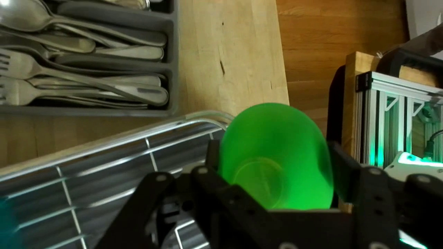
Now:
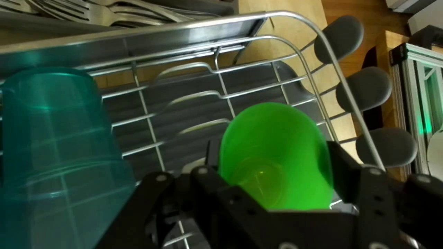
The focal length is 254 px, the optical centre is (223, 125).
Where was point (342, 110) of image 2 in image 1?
hidden
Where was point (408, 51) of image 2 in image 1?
[373, 80]
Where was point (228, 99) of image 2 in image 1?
hidden
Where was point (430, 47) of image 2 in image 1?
[397, 74]
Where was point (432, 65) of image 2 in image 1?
[395, 95]
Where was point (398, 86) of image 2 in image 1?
[359, 115]
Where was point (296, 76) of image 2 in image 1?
hidden
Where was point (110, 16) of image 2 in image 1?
[30, 91]
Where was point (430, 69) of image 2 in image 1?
[393, 99]
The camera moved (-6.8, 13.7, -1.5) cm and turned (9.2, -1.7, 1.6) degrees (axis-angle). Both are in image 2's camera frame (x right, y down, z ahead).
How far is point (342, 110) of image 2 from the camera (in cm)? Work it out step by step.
In image 1: hidden, so can't triangulate
Depth ≈ 39.3 cm
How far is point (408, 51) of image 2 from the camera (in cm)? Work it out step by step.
In image 1: (373, 80)
Lens distortion: small
Corrected for the turn = (373, 80) rotated by (-9.2, 1.7, -1.6) degrees = (380, 117)
Parallax in y = 117 − 51 = 66 px
Pixels from centre = 117 − 125 = -8 px
Depth = (focal length × move down − pixels from centre × move ahead) ÷ parallax = (254 × 13.7 − (-8) × (-1.5)) ÷ 66 = (3479.8 − 12) ÷ 66 = 3467.8 ÷ 66 = 52.5 cm
